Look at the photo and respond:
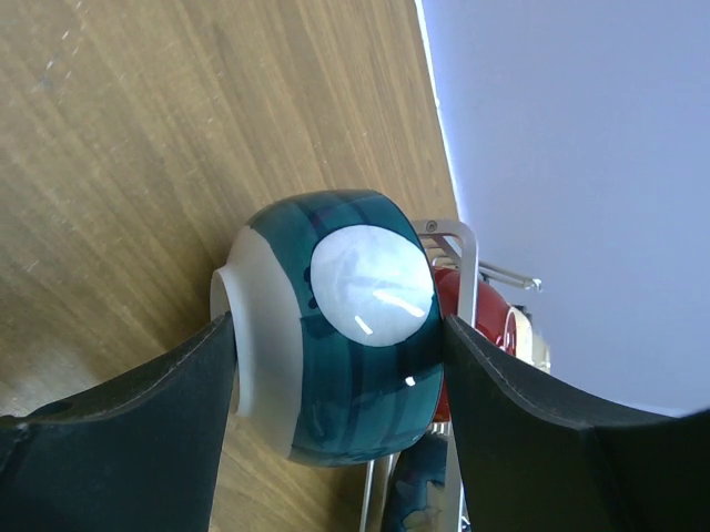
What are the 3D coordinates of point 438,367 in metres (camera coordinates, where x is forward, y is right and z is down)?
(0.146, 0.027, 0.033)

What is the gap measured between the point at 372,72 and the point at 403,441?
0.988ft

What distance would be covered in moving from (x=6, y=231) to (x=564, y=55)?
503 millimetres

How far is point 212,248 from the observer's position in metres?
0.206

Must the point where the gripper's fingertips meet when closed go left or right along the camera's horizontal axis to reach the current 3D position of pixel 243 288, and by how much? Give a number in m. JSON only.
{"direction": "left", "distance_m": 0.032}

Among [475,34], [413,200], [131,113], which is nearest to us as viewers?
[131,113]

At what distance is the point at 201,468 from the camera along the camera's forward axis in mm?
112

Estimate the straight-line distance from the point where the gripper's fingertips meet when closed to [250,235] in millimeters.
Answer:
44

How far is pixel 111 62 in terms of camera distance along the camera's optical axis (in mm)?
162

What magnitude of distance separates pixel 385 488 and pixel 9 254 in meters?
0.245

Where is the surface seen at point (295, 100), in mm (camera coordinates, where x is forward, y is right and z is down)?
(264, -38, -102)

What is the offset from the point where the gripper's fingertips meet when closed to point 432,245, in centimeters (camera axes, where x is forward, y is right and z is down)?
(16.7, 6.0, -3.6)

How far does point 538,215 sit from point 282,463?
477mm

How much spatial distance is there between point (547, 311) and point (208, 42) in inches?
24.96

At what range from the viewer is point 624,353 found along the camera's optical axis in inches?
26.93

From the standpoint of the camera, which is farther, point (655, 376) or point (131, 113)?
point (655, 376)

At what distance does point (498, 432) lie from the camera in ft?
0.278

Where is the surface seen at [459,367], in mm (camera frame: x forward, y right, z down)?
(119, 28, 27)

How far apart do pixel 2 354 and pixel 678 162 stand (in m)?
0.597

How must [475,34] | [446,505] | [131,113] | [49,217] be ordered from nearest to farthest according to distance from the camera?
[49,217] < [131,113] < [446,505] < [475,34]

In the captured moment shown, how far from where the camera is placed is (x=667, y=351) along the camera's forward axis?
25.57 inches

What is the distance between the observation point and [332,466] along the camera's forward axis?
0.509 ft

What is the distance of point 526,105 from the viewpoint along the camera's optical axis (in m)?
0.500

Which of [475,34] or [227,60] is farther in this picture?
[475,34]

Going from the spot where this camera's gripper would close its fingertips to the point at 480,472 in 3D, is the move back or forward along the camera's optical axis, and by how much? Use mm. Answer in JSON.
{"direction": "back", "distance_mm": 49}

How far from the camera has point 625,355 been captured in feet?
2.247

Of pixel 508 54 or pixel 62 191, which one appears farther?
pixel 508 54
